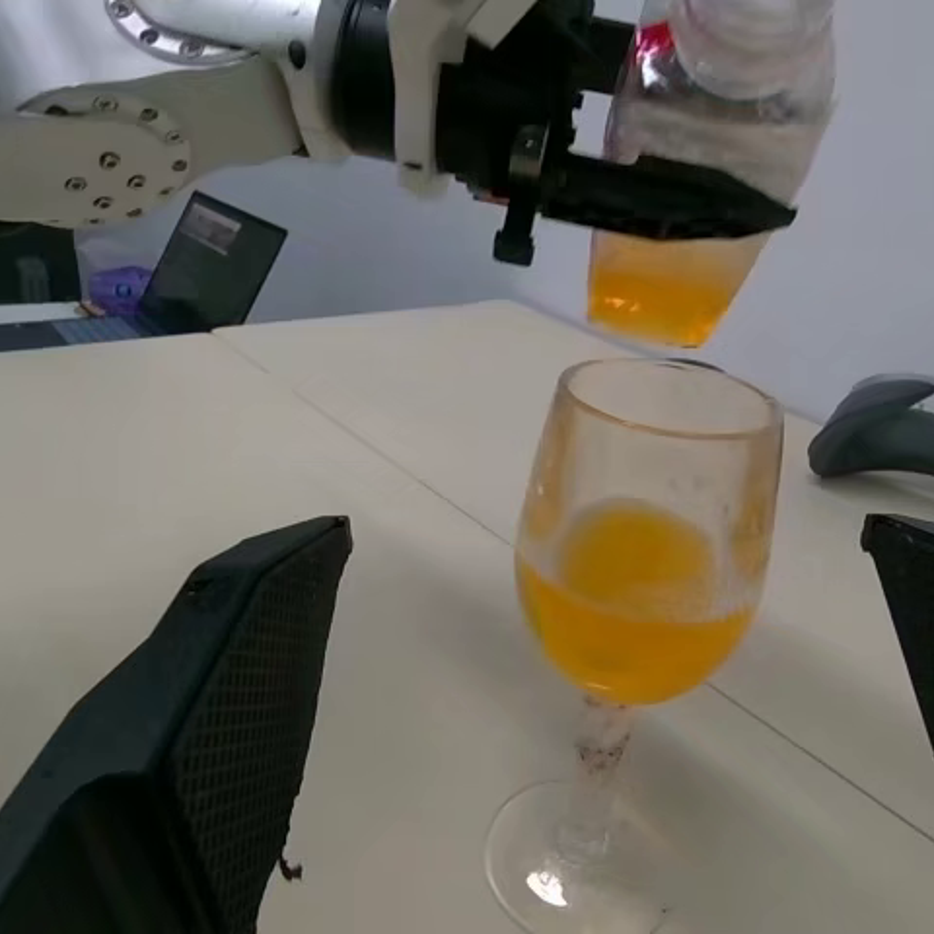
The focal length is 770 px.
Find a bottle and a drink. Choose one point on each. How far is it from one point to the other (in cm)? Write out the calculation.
Bottle: at (728, 78), depth ≈ 20.6 cm
Drink: at (629, 611), depth ≈ 19.1 cm
Difference in the image plane ≈ 14.4 cm
Depth difference = 20.6 − 19.1 = 1.5 cm
Total distance = √(difference in the image plane² + depth difference²) = √(14.4² + 1.5²) = 14.5 cm
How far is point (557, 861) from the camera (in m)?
0.266
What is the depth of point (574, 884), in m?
0.259
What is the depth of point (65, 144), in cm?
21.5
